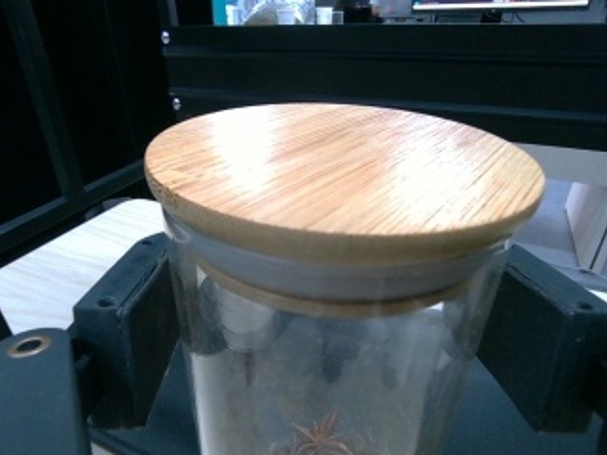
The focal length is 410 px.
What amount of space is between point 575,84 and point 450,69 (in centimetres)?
6.6

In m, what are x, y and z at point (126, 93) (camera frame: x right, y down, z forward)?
(-0.574, -0.433, 1.300)

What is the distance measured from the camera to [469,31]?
9.37 inches

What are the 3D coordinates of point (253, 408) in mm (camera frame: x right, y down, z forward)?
(-8, 29, 66)

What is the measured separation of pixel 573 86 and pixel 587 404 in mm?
217

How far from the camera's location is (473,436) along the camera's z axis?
254 millimetres

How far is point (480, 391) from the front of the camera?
283 millimetres

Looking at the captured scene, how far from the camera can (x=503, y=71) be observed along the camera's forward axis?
24.2cm

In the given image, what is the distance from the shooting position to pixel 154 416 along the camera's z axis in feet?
0.860

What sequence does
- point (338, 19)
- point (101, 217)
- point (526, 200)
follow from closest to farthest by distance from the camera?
point (526, 200) → point (101, 217) → point (338, 19)

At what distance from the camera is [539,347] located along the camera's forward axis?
0.251 feet

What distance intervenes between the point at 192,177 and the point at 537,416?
0.075 metres

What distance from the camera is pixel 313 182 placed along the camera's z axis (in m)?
0.061

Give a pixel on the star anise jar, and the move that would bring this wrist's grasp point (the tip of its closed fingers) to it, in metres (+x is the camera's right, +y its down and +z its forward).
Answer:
[334,313], offset (0.001, 0.005, -0.058)

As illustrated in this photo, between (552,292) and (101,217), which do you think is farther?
(101,217)

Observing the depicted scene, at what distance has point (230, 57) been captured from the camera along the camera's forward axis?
297 mm

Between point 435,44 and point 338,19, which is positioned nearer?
point 435,44

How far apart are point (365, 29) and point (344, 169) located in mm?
224
